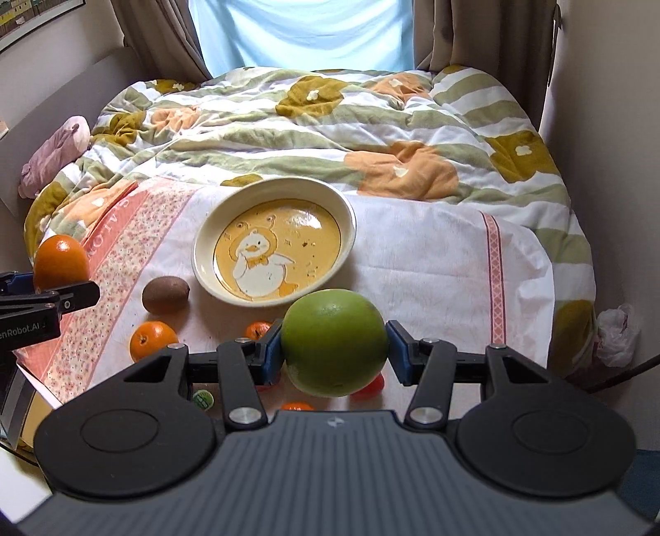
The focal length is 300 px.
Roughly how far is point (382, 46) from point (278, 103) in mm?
675

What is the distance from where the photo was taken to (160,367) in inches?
3.05

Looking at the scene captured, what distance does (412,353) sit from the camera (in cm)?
9.9

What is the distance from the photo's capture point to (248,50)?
134.6 cm

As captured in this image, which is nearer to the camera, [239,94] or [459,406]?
[459,406]

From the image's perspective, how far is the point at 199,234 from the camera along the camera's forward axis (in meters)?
0.361

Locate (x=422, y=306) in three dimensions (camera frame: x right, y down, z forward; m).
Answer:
(0.092, 0.055, 0.309)

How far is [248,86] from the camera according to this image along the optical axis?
1126mm

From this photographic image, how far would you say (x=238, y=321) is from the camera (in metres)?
0.319

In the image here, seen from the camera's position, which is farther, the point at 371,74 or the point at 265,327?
the point at 371,74

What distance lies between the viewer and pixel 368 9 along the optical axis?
3.580 ft

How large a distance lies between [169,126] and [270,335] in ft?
3.923

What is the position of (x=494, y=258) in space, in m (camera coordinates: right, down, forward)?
(0.191, 0.006, 0.330)

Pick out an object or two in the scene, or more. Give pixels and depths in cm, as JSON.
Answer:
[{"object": "green apple", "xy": [335, 349], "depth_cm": 11.0}, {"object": "plate", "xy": [349, 215], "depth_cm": 35.2}]

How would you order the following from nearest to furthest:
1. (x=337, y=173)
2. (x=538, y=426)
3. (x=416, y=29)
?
(x=538, y=426) < (x=337, y=173) < (x=416, y=29)

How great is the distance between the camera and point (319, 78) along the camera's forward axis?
0.983m

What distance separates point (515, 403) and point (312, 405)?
236 millimetres

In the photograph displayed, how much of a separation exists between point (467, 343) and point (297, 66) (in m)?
1.557
